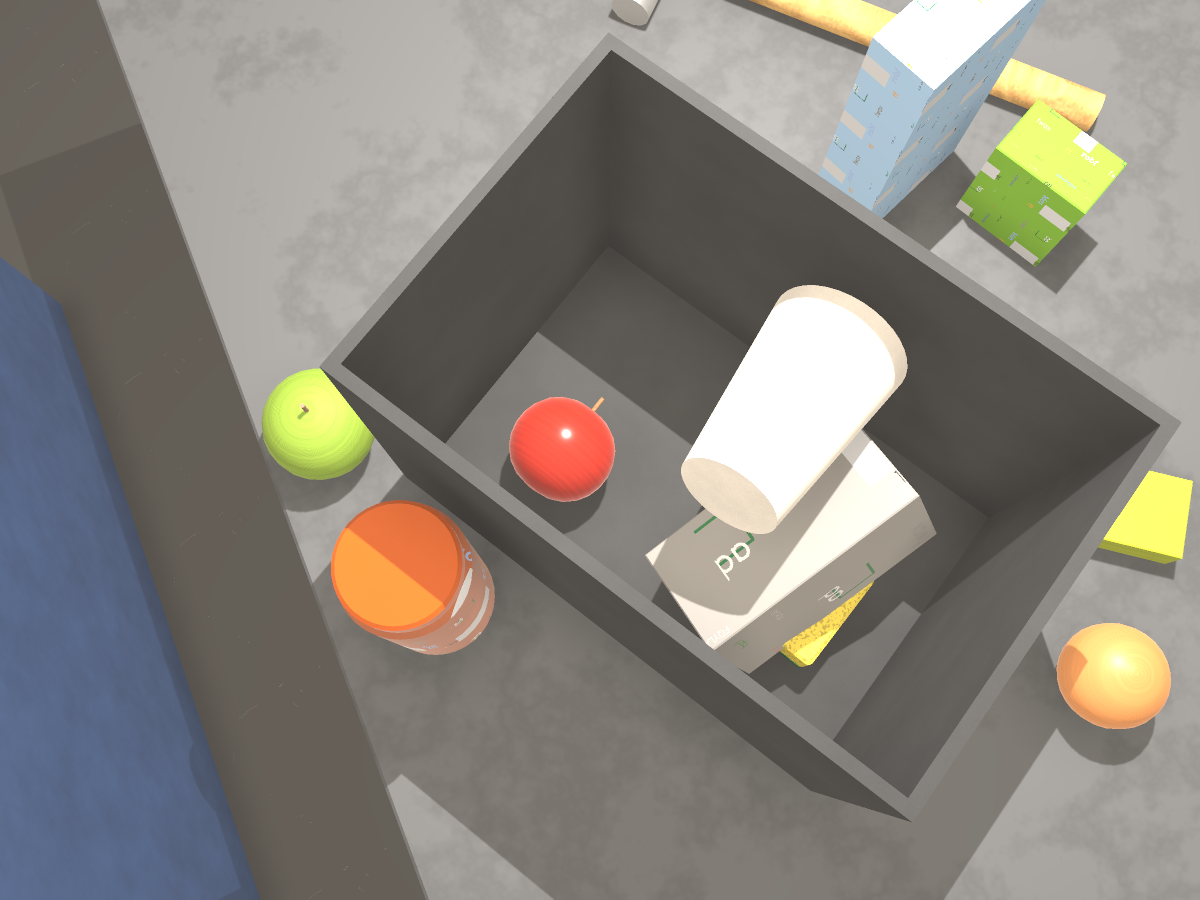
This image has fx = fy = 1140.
Give me the direct distance from the box at pixel column 1039, row 182 to the cup at pixel column 793, row 406.

approximately 25 cm

Give me the direct distance from the surface at column 591, row 261 to the ball at pixel column 1113, row 676.

approximately 38 cm

Give me the direct distance from the surface at column 1004, row 284 to the surface at column 606, row 663.

approximately 35 cm

Give me the direct distance from the surface at column 639, row 542 to the surface at column 731, row 309.

approximately 15 cm

Give me the direct distance from the surface at column 59, row 522 to the surface at column 753, row 742.

approximately 76 cm

